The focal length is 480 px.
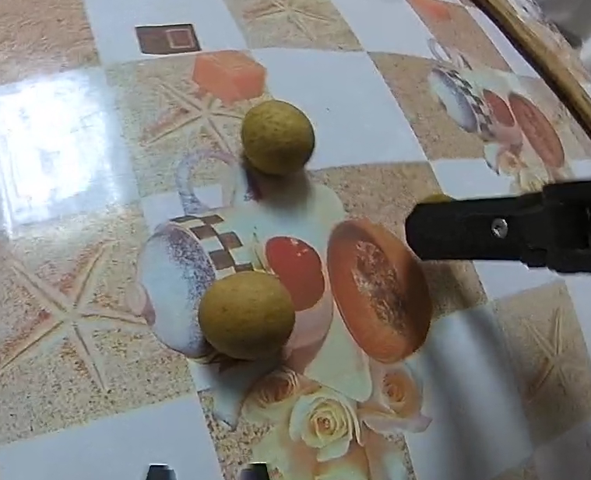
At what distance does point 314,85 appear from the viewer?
0.672 feet

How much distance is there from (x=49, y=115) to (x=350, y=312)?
0.128 metres

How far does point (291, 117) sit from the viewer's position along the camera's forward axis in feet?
0.523

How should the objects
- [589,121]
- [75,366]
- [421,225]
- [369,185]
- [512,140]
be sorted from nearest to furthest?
[75,366]
[421,225]
[369,185]
[512,140]
[589,121]

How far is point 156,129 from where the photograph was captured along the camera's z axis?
16.7 centimetres

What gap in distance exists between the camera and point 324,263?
0.167m

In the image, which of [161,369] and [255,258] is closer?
[161,369]

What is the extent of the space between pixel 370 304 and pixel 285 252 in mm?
35

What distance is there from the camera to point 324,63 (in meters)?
0.214

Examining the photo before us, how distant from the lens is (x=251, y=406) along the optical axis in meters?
0.137

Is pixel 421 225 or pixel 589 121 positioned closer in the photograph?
pixel 421 225

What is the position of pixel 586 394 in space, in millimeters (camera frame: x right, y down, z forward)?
(145, 63, 195)

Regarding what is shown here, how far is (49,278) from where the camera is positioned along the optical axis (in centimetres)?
13.1

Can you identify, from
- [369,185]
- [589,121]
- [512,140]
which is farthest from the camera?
[589,121]

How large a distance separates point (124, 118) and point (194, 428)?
112 millimetres

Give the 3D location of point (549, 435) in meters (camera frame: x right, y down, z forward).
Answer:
(0.114, 0.076, 0.176)

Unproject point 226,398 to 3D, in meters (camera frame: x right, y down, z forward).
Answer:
(-0.020, 0.047, 0.135)

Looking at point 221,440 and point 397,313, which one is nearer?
point 221,440

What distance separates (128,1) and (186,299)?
0.147 meters

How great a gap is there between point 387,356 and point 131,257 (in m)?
0.091

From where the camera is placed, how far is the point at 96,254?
0.140 m

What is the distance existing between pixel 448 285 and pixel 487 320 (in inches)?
0.89

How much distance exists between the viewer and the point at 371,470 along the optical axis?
14.2 cm
